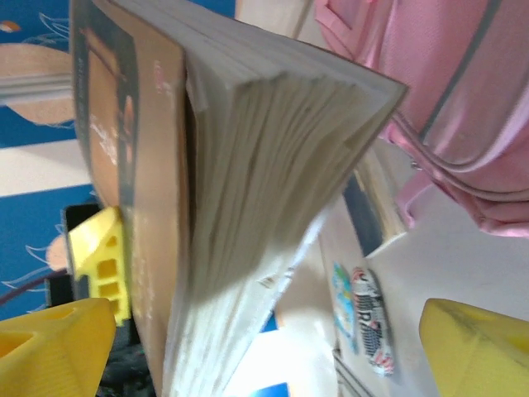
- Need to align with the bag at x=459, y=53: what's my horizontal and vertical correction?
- right: 108 mm; up: 64 mm
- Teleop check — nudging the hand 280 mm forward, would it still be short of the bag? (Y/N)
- N
